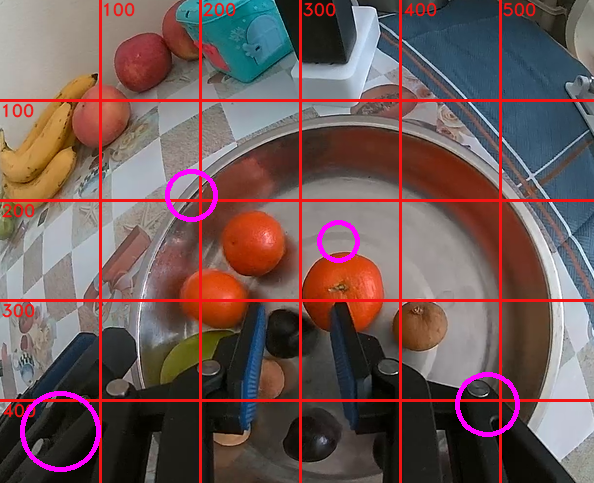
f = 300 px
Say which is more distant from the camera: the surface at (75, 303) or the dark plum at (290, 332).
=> the surface at (75, 303)
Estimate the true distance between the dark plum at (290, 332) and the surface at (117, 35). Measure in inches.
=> approximately 16.8 in
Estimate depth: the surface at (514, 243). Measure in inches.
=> approximately 4.8 in
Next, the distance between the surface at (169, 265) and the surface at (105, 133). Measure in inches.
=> approximately 7.8 in
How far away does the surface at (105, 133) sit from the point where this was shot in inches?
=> approximately 10.1 in
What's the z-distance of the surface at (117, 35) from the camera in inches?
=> approximately 11.0 in
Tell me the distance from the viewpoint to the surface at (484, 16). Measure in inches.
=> approximately 8.2 in
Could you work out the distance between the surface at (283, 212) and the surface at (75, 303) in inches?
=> approximately 8.4 in
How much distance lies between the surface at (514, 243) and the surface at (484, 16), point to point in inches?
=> approximately 11.0 in
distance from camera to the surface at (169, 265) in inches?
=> approximately 6.8 in
